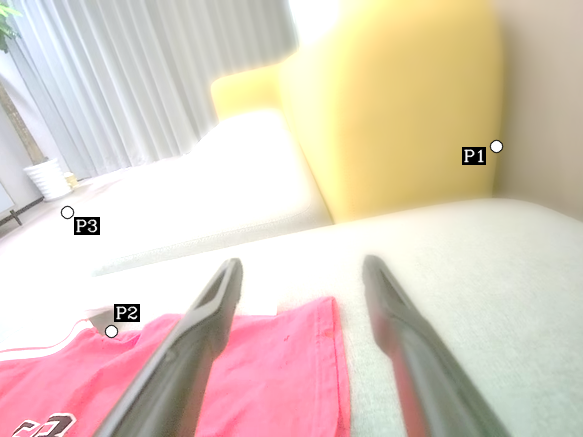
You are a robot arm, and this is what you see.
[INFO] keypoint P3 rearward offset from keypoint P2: 219 centimetres
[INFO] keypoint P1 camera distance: 55 centimetres
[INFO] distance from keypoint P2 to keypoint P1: 67 centimetres
